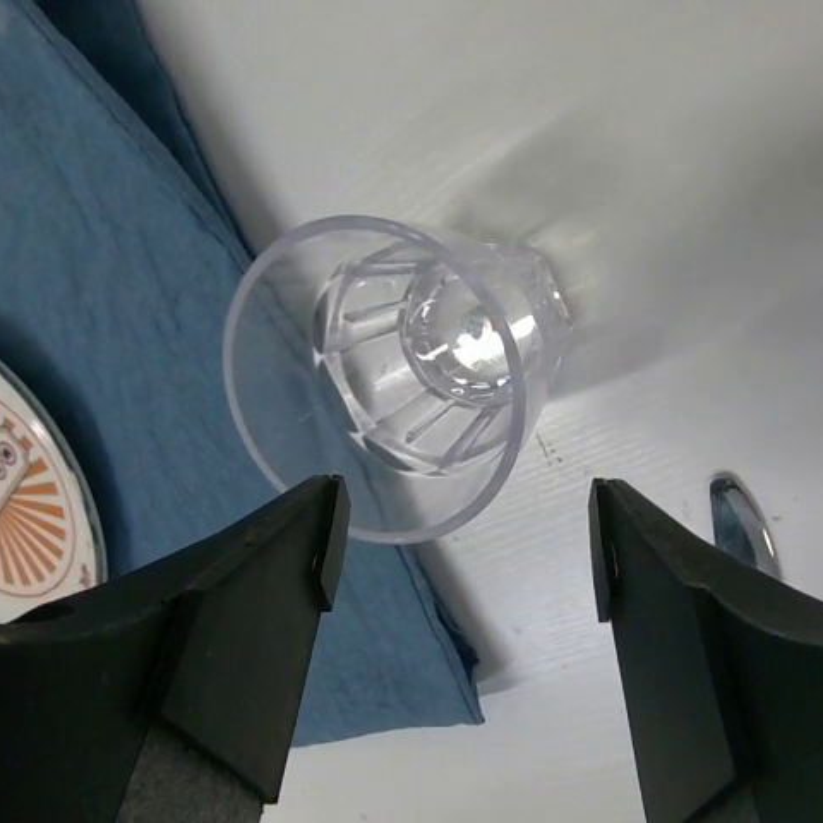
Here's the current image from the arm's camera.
how far is the hand from the plate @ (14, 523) at the finger tips 32.6 cm
